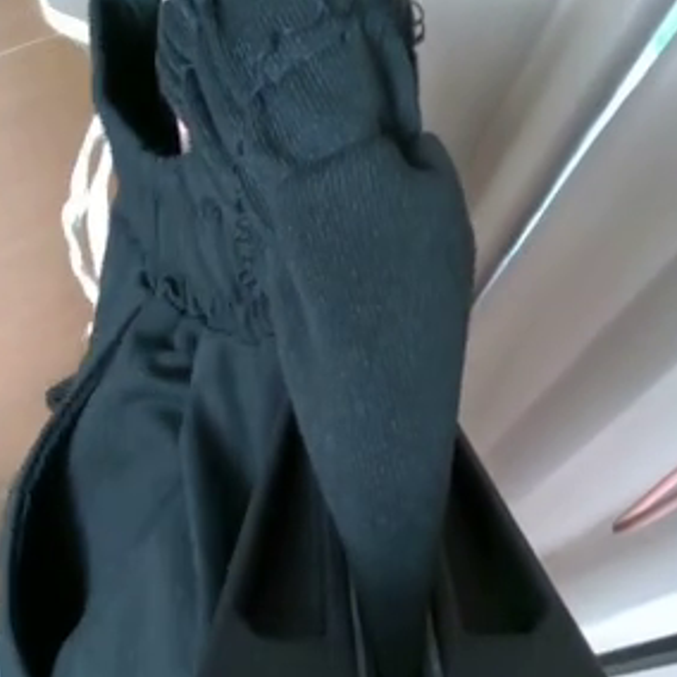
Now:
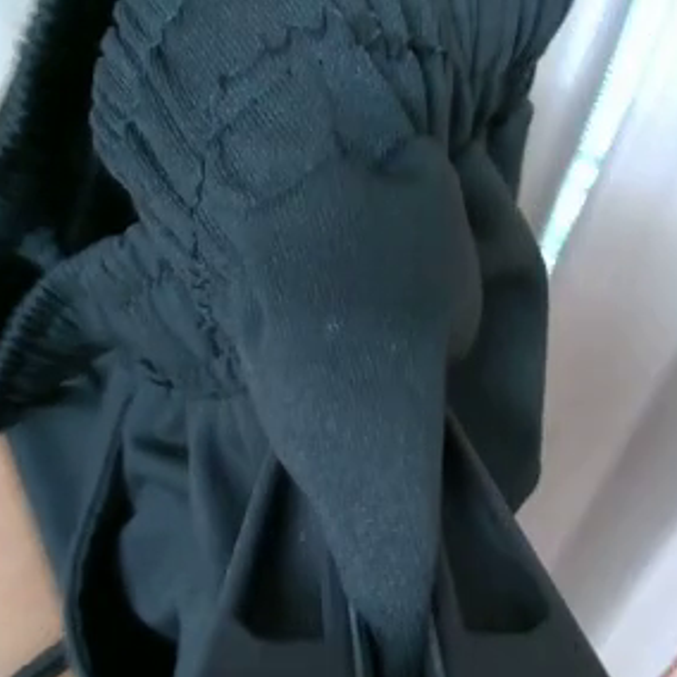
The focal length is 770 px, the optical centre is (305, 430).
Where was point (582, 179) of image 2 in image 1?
out of view
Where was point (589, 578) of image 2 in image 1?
[607, 378]
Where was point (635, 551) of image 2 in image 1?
[656, 360]
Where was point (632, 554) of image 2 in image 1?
[654, 362]
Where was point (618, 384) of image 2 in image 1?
out of view
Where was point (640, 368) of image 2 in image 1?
out of view
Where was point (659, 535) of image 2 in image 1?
out of view
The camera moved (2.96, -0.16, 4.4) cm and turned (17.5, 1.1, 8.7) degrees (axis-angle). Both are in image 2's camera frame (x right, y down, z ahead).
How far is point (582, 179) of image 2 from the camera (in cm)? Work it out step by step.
Same point in image 1: out of view, so can't triangulate
Depth by eye ≈ 54.4 cm
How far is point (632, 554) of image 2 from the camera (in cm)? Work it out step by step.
Same point in image 1: (654, 362)
Lens distortion: small
Corrected for the turn = (654, 362) rotated by (-17.5, -1.1, -8.7) degrees = (643, 547)
Disparity in x = 643 - 632 = 11 px
Pixels from centre = 643 - 305 = 338 px
Depth = (focal length * move right - pixels from centre * move ahead) / disparity = (770 * 2.96 - 338 * 4.4) / 11 = (2279.2 - 1487.2) / 11 = 792 / 11 = 72.0 cm
